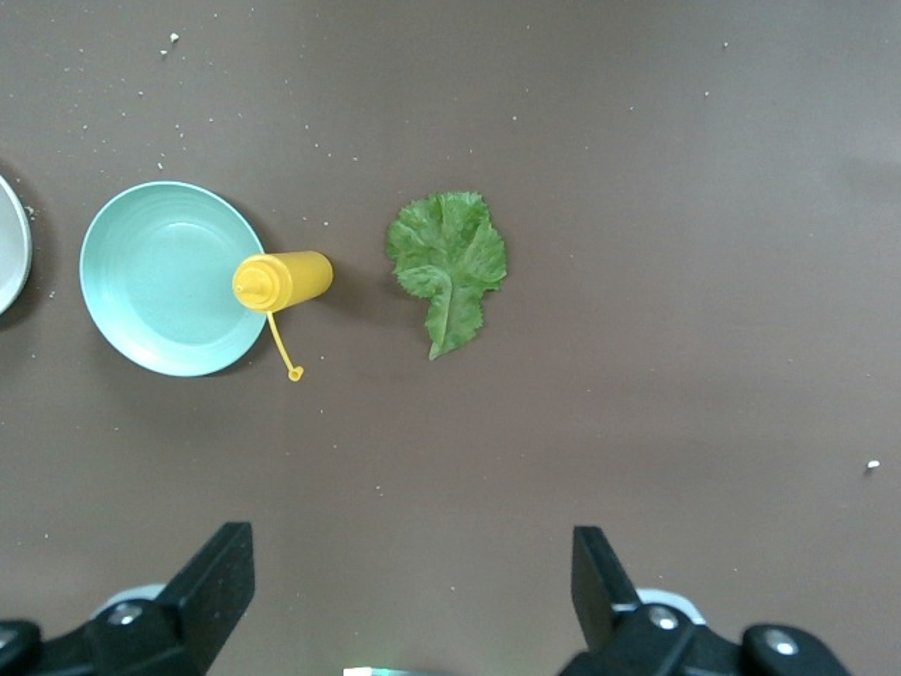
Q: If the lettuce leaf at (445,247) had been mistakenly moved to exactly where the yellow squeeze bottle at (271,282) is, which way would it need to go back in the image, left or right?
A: right
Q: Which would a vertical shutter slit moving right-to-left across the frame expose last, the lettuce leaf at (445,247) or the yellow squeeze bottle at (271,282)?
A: the yellow squeeze bottle
